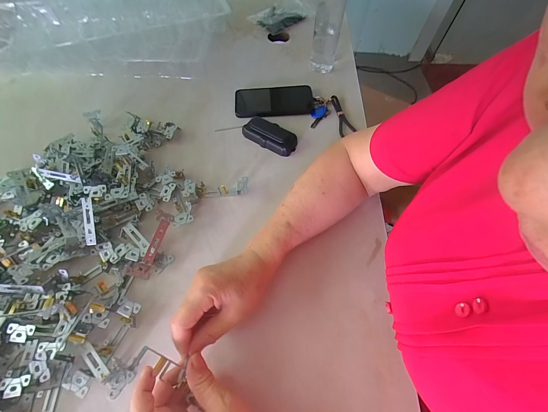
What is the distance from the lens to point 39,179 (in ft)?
1.339

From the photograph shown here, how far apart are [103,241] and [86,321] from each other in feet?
0.390

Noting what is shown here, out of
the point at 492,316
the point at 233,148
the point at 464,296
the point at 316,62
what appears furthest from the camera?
the point at 316,62

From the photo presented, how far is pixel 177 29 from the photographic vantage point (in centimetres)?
46.4

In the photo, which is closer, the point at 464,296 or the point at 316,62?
the point at 464,296

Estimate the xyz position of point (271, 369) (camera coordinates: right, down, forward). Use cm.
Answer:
(-0.4, 20.1, 30.3)

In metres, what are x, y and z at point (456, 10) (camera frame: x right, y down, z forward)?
(1.172, -1.253, 1.571)

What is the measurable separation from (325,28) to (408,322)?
0.585 meters

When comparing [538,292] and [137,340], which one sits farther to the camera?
[137,340]

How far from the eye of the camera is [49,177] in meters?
0.395

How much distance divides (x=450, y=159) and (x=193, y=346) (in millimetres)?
338

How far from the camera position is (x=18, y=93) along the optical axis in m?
0.543

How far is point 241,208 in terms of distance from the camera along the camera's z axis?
40.7cm

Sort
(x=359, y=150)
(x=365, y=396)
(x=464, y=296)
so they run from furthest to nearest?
(x=359, y=150)
(x=365, y=396)
(x=464, y=296)

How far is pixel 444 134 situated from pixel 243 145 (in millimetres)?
330

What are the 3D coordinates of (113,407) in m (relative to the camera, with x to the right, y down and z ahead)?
(-0.189, 0.238, 0.289)

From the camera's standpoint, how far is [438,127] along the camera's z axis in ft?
0.867

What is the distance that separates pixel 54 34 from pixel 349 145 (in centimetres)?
54.6

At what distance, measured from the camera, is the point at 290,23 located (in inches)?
27.25

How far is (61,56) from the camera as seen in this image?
42.9 centimetres

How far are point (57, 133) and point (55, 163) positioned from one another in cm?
10.8

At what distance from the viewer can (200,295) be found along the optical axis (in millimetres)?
268
